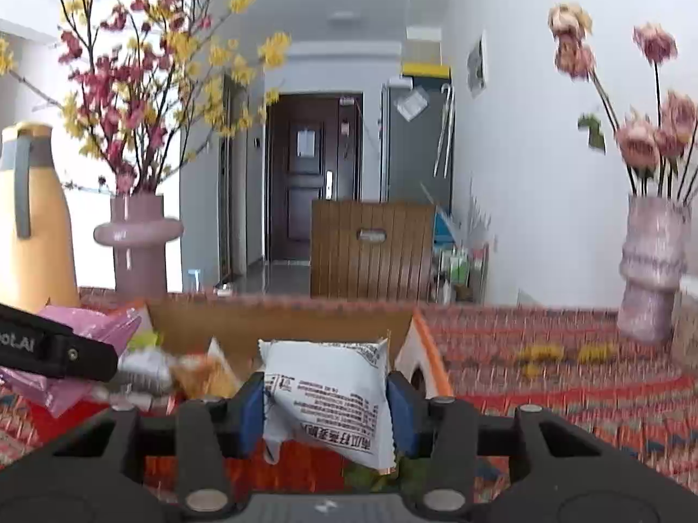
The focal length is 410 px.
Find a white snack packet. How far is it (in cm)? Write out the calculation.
Position in the image: (324, 391)
Endpoints: (326, 343), (327, 447)
Size in pixels = √((327 − 326)² + (447 − 343)²) = 104 px
Physical size ≈ 3.6 cm
Depth = focal length × physical size / size in pixels = 410 × 3.6 / 104 = 14.2 cm
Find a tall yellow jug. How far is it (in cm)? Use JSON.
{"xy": [29, 241], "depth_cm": 40.9}
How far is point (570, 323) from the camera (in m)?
0.61
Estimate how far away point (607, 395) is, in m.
0.36
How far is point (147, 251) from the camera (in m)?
0.57
